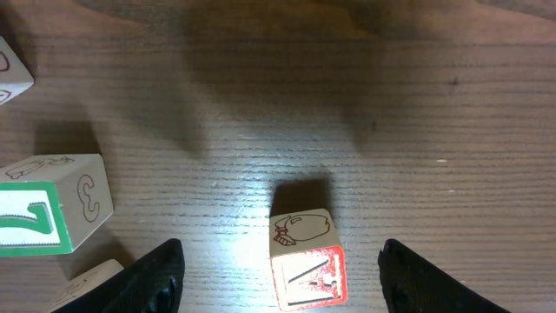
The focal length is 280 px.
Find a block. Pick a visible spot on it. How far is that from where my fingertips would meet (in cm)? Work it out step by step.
Where the fingertips would meet: at (277, 256), depth ≈ 9.5 cm
Block: at (306, 271), depth ≈ 10.8 cm
Ahead = object depth - fingertip depth = 10.8 - 9.5 = 1.3 cm
Right of the fingertips ≈ 1.1 cm
Down from the fingertips ≈ 1.0 cm
Straight-line distance = √(ahead² + right² + down²) = √(1.3² + 1.1² + 1.0²) = 2.0 cm
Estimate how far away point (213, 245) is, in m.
0.139
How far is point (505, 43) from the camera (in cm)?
11.4
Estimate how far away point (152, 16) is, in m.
0.106
